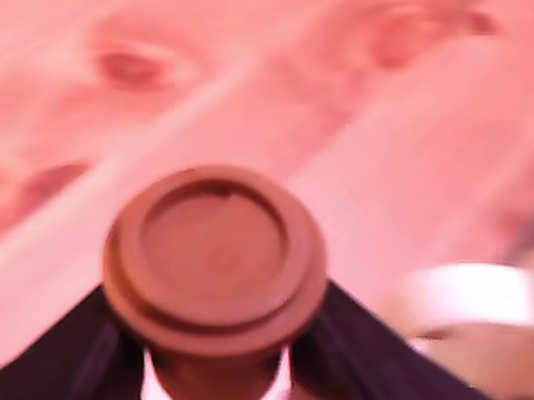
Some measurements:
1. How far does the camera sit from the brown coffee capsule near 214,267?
~10.1 centimeters
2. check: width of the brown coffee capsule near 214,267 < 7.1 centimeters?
yep
